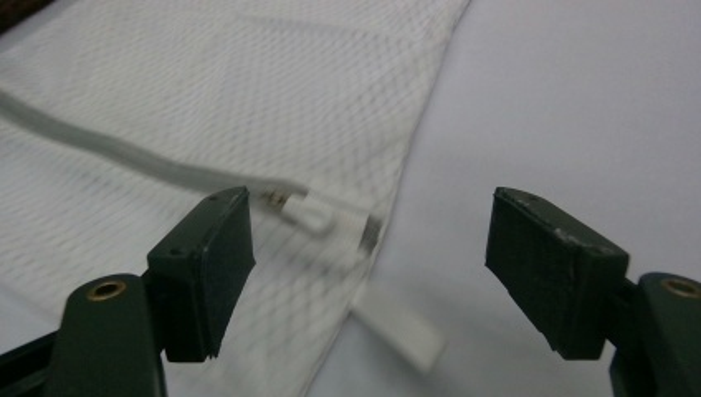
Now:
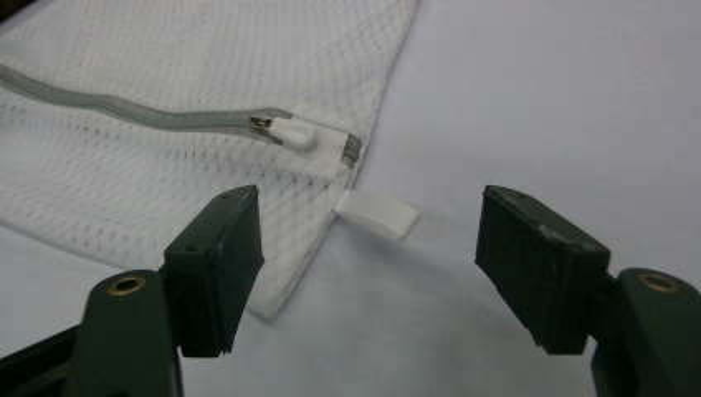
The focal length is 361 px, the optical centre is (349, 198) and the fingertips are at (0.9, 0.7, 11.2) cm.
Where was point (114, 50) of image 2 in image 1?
[120, 80]
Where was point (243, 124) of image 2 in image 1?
[255, 195]
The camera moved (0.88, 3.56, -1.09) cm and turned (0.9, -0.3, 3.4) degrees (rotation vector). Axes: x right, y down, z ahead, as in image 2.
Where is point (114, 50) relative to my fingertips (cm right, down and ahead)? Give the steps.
Match in image 1: (120, 80)
Lens distortion: small
With the camera's turn undone = (120, 80) rotated by (-0.9, 0.3, -3.4) degrees = (117, 100)
Disparity in y = 100 - 50 = 50 px
Pixels from centre = 100 - 198 = -98 px
Depth = (focal length × move down - pixels from centre × move ahead) / disparity = (361 × 3.56 - (-98) × (-1.09)) / 50 = (1285.16 - 106.82) / 50 = 1178.34 / 50 = 23.6 cm
Right of the camera ≈ -15.6 cm
Down from the camera ≈ -9.8 cm
Offset = (right, down, depth) - fingertips = (-15.6, -9.8, 23.6) - (0.9, 0.7, 11.2) = (-16.5, -10.5, 12.4) cm
Would the fingertips close on that exact spot? no
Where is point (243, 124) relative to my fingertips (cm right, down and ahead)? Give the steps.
Match in image 1: (255, 195)
Lens distortion: small
With the camera's turn undone = (255, 195) rotated by (-0.9, 0.3, -3.4) degrees = (257, 206)
Disparity in y = 206 - 124 = 82 px
Pixels from centre = 206 - 198 = 8 px
Depth = (focal length × move down - pixels from centre × move ahead) / disparity = (361 × 3.56 - 8 × (-1.09)) / 82 = (1285.16 - (-8.72)) / 82 = 1293.88 / 82 = 15.8 cm
Right of the camera = (x - centre x) × depth / focal length = (243 - 349) × 15.8 / 361 = -4.6 cm
Down from the camera = (y - centre y) × depth / focal length = (124 - 198) × 15.8 / 361 = -3.2 cm
Offset = (right, down, depth) - fingertips = (-4.6, -3.2, 15.8) - (0.9, 0.7, 11.2) = (-5.5, -3.9, 4.6) cm
Would the fingertips close on that exact spot? no
